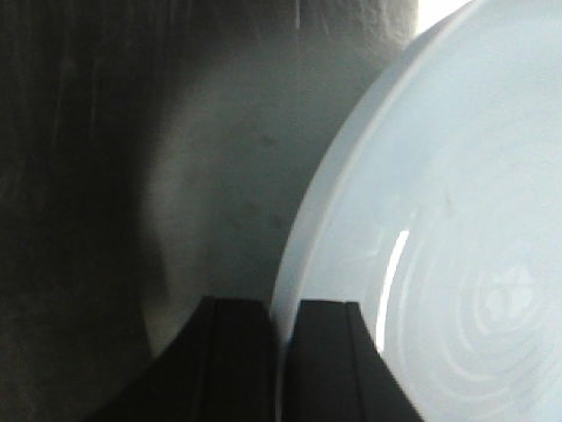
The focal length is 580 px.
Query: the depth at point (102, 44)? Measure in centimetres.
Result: 14.2 cm
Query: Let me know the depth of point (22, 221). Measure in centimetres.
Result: 14.5 cm
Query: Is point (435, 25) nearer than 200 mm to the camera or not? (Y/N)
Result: Y
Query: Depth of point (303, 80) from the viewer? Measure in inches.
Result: 6.8 in
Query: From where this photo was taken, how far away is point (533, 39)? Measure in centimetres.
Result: 14.2 cm
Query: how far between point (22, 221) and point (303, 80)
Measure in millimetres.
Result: 88 mm
